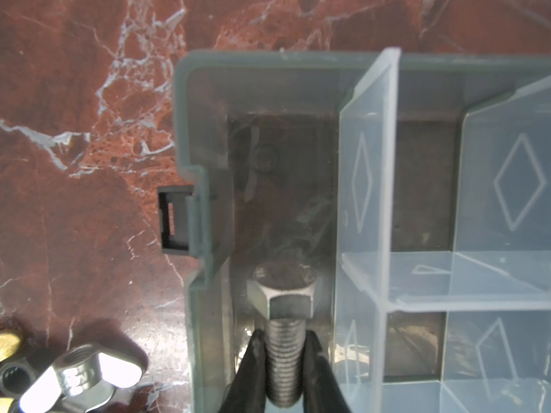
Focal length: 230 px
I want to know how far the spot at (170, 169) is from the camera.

0.127 meters

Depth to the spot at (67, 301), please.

0.135 meters

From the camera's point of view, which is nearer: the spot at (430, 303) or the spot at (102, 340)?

the spot at (430, 303)

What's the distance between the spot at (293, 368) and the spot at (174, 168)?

0.104 meters

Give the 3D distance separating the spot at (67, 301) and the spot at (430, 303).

0.179 meters

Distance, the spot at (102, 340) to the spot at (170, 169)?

0.101 meters

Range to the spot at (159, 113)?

0.124 meters

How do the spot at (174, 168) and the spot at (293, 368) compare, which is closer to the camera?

the spot at (293, 368)

